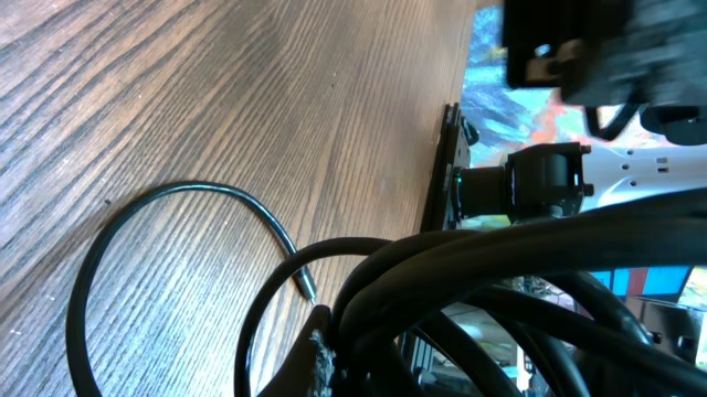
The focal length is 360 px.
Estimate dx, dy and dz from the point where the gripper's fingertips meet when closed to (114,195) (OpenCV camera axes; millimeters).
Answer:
(-96, -35, 48)

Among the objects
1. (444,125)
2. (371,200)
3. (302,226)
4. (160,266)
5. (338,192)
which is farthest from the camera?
(444,125)

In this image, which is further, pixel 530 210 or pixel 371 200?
pixel 530 210

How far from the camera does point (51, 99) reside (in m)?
0.127

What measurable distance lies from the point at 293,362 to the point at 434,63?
51.3cm

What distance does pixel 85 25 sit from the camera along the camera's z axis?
0.449 feet

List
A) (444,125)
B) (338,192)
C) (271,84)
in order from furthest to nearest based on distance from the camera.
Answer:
(444,125), (338,192), (271,84)

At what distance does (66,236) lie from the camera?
0.129 metres

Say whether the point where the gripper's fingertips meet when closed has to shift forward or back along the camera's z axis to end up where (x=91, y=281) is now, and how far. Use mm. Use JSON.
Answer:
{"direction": "forward", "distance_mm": 40}

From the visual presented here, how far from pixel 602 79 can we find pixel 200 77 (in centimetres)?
17.4

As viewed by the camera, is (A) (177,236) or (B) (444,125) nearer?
(A) (177,236)

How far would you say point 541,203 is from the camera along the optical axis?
381 mm

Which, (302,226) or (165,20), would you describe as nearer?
(165,20)

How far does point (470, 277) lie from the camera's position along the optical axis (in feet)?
0.229

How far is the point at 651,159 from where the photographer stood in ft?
1.159

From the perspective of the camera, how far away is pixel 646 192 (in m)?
0.346

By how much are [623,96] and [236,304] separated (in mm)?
197

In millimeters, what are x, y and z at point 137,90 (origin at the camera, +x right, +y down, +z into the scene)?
(-93, -47, 153)

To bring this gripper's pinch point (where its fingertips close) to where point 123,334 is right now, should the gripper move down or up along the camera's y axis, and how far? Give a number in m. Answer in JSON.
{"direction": "down", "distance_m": 0.021}

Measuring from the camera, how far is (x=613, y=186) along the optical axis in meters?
0.360

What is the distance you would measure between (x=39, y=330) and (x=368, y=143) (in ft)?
0.852

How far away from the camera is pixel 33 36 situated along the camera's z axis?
0.123 metres

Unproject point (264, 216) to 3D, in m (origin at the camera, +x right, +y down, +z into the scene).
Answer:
(-0.053, 0.010, 0.214)

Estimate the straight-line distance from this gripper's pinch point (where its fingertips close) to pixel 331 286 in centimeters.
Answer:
18.0

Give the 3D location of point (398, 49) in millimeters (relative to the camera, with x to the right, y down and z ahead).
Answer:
(49, -168, 400)

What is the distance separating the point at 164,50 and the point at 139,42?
1.1cm

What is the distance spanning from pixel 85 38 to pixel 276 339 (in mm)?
179
